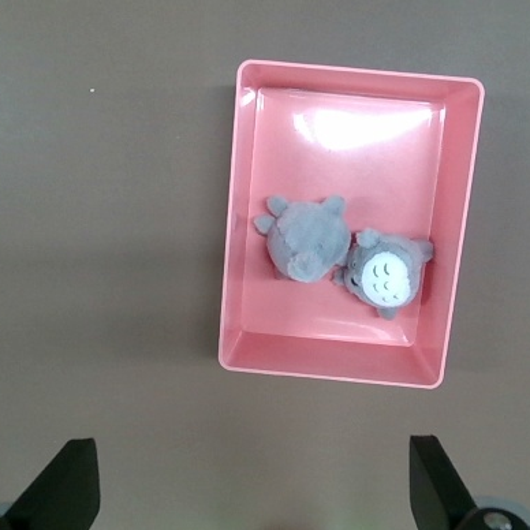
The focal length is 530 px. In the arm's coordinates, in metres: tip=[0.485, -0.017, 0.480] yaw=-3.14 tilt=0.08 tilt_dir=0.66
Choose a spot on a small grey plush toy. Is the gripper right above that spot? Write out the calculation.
Small grey plush toy: at (308, 234)
Going straight down, the gripper lands at: (298, 246)
Gap right in the picture ≈ 0.011 m
Gap up in the picture ≈ 0.013 m
Picture right, in the arm's axes = (cos(yaw), sin(yaw)) = (cos(-3.14), sin(-3.14)) = (-1.000, -0.002)
Picture up, in the arm's axes = (-sin(yaw), cos(yaw)) = (0.002, -1.000)
Move = gap right × picture right + gap up × picture up = 0.011 × (-1.000, -0.002) + 0.013 × (0.002, -1.000) = (-0.011, -0.013) m
Goal = tip + move = (0.485, -0.017) + (-0.011, -0.013) = (0.474, -0.030) m
Length of the move = √((-0.011)² + (-0.013)²) = 0.017 m
Lined up (within 0.02 m)? 0.017 < 0.02, so yes
